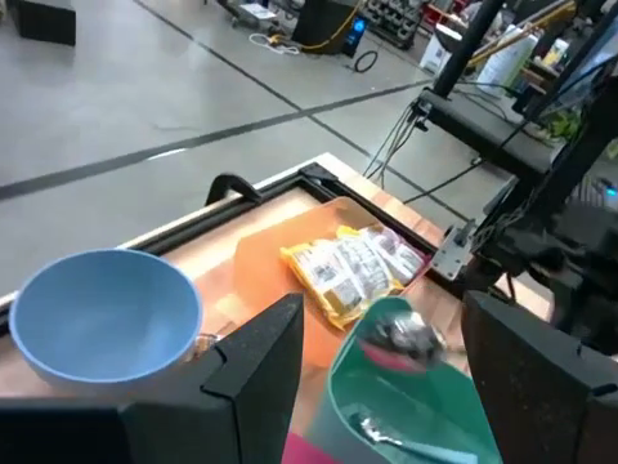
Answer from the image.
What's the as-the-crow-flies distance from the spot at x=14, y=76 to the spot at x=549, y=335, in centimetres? ~279.9 cm
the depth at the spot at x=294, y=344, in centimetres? ~9.0 cm
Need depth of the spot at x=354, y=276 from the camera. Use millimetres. ~563 mm
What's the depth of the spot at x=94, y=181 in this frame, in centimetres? ~188.3 cm
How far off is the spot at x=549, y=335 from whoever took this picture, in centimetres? ~7.5 cm
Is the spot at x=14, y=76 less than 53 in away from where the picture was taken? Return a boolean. false
